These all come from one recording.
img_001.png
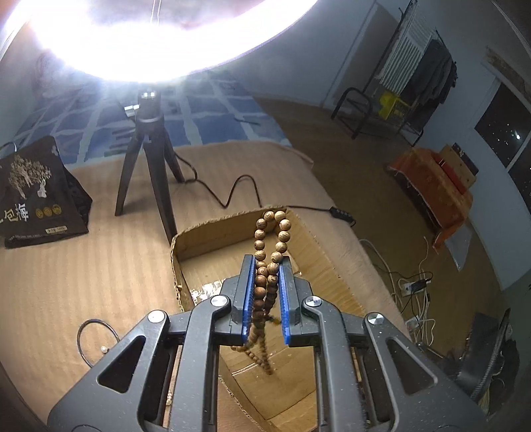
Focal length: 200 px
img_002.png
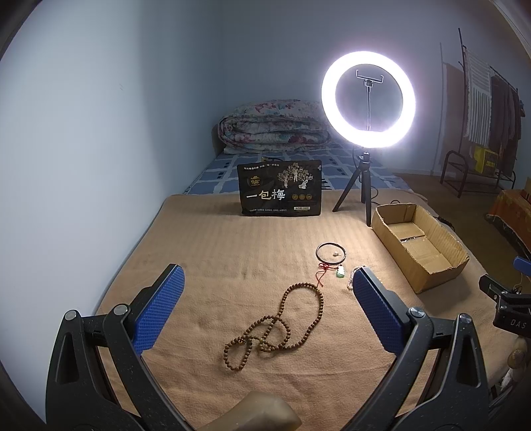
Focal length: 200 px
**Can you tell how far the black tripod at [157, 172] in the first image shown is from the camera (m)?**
~0.200 m

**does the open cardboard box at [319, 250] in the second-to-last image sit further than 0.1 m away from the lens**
Yes

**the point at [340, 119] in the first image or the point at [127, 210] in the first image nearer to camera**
The point at [127, 210] in the first image

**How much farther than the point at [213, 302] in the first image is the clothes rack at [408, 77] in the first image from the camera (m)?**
~1.183 m

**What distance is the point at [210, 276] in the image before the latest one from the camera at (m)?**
~0.249 m

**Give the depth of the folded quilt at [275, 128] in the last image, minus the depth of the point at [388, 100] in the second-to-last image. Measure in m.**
-0.302 m

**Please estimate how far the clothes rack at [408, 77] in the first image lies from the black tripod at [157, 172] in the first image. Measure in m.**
~2.162 m

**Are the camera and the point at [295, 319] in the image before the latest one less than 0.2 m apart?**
Yes

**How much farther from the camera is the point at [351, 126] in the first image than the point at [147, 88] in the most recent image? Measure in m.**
1.198 m

